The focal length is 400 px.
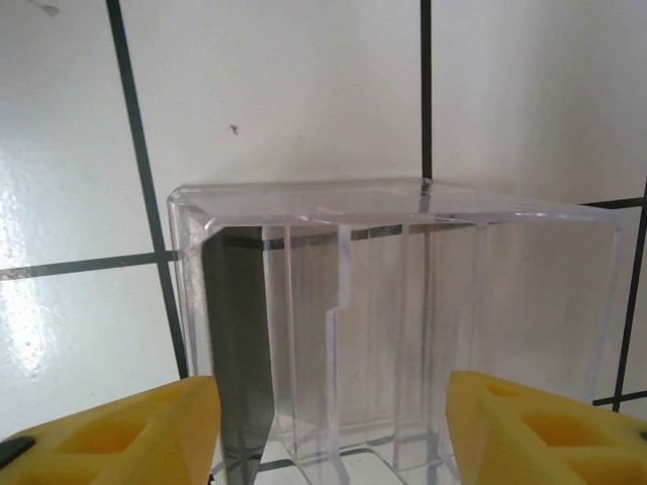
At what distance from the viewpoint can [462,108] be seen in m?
0.146

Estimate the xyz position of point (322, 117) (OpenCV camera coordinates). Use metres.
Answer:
(0.000, -0.045, 0.139)

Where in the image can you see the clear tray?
(395,212)

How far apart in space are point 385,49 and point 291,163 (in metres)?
0.051

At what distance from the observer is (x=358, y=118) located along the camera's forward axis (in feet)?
0.462

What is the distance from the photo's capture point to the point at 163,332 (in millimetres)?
150

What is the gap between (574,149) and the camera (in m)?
0.158

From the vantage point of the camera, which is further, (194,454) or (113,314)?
(113,314)

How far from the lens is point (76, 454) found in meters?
0.060

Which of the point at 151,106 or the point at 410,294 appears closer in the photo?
the point at 151,106

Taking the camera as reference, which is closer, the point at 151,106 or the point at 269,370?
the point at 151,106

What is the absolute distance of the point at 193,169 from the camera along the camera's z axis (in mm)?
136

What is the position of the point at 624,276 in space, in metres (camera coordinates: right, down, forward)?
(0.136, 0.013, 0.178)

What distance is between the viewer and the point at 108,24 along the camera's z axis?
12.1 cm

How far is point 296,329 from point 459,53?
0.117 meters

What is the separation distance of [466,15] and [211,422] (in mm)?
149

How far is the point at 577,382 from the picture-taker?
0.190m

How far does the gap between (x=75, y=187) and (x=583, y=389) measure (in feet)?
0.771
